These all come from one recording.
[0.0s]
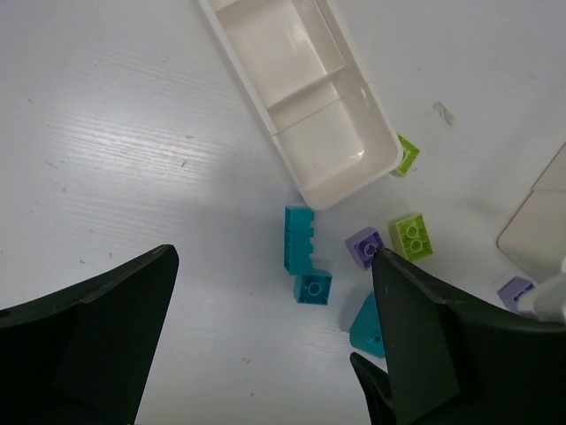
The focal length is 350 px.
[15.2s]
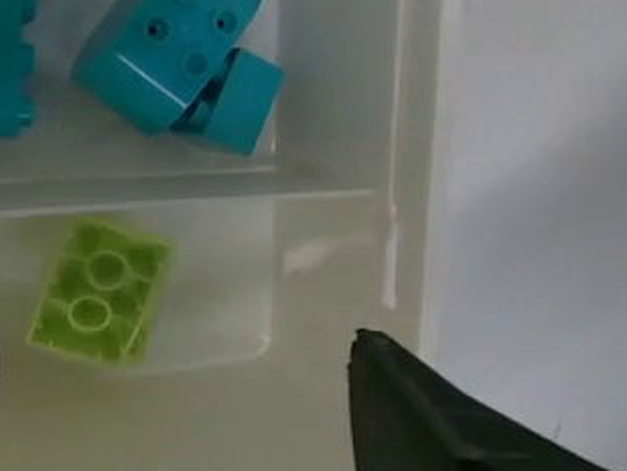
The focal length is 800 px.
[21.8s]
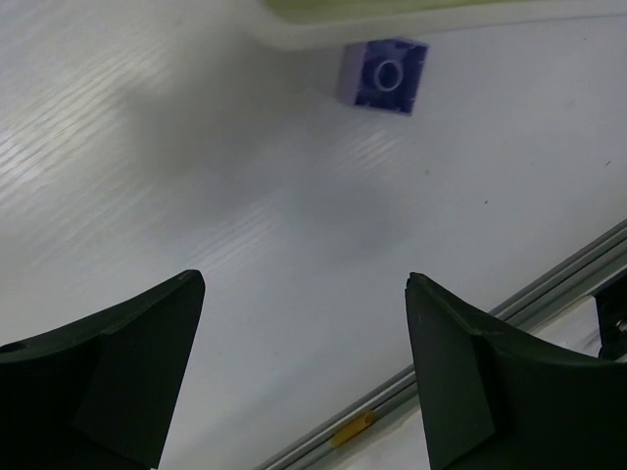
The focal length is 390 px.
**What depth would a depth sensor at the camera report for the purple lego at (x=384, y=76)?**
17.0 centimetres.

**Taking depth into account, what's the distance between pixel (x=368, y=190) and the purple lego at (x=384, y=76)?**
6.6 centimetres.

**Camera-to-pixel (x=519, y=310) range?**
30.3 centimetres.

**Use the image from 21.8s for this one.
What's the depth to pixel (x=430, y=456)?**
11.3 centimetres.

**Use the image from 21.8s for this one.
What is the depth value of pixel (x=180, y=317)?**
12.9 centimetres.

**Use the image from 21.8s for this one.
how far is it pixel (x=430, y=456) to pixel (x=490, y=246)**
18.4 centimetres.

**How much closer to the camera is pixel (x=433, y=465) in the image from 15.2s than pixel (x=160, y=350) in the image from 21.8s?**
2.1 centimetres.

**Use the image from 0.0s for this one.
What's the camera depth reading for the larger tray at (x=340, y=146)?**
35.3 centimetres.

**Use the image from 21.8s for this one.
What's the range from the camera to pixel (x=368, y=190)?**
21.7 centimetres.

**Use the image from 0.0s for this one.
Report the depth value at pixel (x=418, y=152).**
34.8 centimetres.

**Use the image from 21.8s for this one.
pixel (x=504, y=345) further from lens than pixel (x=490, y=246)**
No.

